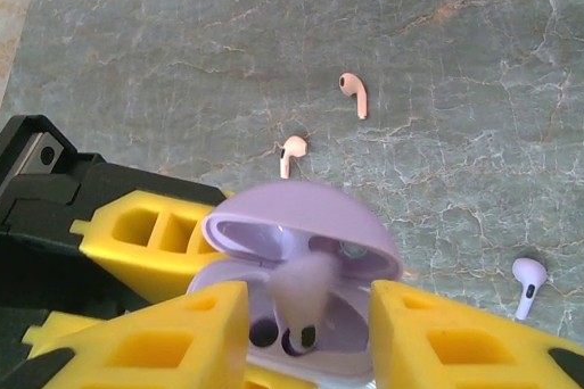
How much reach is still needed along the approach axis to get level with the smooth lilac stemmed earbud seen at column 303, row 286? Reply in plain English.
Still 0.4 inches.

